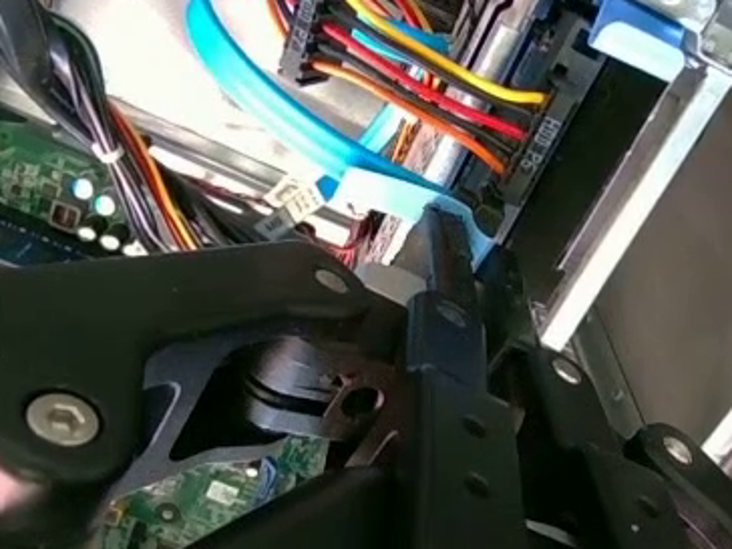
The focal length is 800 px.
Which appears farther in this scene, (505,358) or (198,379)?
(505,358)

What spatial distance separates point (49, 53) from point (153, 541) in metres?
0.258

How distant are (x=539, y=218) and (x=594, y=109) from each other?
2.4 cm

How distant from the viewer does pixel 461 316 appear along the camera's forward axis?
118 millimetres

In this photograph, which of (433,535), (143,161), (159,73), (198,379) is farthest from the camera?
(159,73)

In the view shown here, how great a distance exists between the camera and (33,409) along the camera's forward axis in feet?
0.234

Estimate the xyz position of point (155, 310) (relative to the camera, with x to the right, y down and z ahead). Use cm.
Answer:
(-2.4, 0.4, 9.1)

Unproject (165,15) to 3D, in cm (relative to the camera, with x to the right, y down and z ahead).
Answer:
(-7.3, -9.5, 30.2)

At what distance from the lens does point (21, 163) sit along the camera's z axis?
1.028ft

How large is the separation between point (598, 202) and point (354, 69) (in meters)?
0.056

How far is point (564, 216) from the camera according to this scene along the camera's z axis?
0.539ft

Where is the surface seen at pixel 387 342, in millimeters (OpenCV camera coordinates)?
(3, 10, 115)

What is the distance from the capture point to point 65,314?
84mm

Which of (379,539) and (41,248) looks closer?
(379,539)

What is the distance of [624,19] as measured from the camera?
13.9 cm

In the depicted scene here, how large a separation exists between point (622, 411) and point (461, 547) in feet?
0.652

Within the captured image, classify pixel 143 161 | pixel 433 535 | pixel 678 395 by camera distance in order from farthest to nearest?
pixel 143 161 → pixel 678 395 → pixel 433 535

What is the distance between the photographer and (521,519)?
0.080m

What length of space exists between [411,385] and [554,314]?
0.268 feet

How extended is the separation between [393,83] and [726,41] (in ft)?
0.204

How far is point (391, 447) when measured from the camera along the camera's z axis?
0.094 meters

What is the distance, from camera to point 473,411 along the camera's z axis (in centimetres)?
9.5

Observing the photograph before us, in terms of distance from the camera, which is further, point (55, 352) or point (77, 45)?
point (77, 45)
